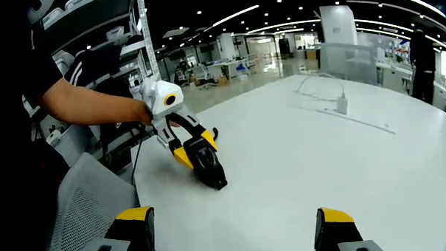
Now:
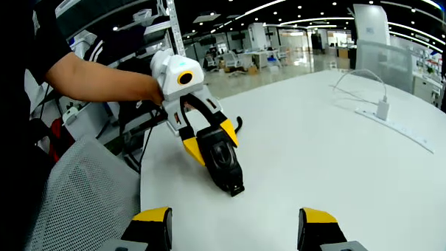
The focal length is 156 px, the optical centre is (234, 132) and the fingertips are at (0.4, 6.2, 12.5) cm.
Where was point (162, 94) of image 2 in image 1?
[151, 114]
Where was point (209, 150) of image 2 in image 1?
[196, 155]
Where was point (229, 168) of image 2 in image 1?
[213, 168]
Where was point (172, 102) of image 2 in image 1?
[160, 121]
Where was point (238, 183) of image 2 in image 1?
[221, 179]
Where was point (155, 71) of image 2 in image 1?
[144, 95]
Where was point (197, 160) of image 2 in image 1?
[186, 165]
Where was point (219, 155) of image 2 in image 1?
[204, 157]
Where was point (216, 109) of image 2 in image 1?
[196, 123]
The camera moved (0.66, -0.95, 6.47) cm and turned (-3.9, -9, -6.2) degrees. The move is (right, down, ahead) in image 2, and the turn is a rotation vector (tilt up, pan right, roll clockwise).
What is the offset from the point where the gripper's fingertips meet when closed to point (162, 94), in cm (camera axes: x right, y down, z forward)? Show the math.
Match in image 1: (151, 114)
Lens distortion: too large to triangulate
Depth ≈ 25.3 cm
Right of the camera ≈ -12.9 cm
Down from the camera ≈ -6.9 cm
From the fingertips = (right, down, depth) - fingertips = (-12.9, -6.9, 25.3) - (0.4, 6.2, 12.5) = (-13.3, -13.1, 12.8) cm
Would closing now pinch that exact spot? no
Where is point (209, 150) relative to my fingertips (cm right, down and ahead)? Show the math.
Match in image 1: (196, 155)
Lens distortion: too large to triangulate
Depth ≈ 21.4 cm
Right of the camera = (x - centre x) × depth / focal length = (209 - 234) × 21.4 / 156 = -3.4 cm
Down from the camera = (y - centre y) × depth / focal length = (150 - 132) × 21.4 / 156 = 2.5 cm
From the fingertips = (right, down, depth) - fingertips = (-3.4, 2.5, 21.4) - (0.4, 6.2, 12.5) = (-3.8, -3.7, 8.9) cm
Would closing now pinch that exact spot? no
